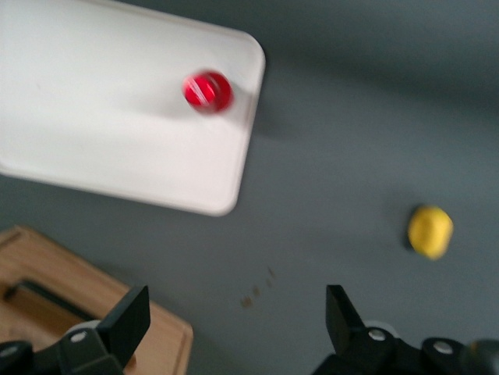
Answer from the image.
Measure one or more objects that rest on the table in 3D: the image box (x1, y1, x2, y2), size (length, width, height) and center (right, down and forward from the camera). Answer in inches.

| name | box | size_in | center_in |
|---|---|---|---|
| yellow lemon | [408, 206, 453, 260] | [3.0, 1.9, 1.8] | [11.4, 2.7, 18.9] |

